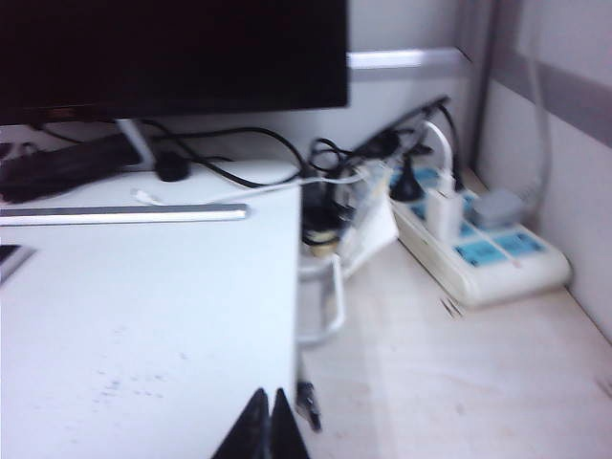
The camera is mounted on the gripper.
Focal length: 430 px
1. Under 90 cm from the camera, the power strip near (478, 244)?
Yes
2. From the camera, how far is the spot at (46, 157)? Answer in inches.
19 in
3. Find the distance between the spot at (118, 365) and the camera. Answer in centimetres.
25 cm
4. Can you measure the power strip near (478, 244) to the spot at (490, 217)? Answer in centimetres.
3 cm
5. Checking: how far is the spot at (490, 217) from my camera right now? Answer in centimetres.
40 cm
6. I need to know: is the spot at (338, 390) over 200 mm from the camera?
Yes
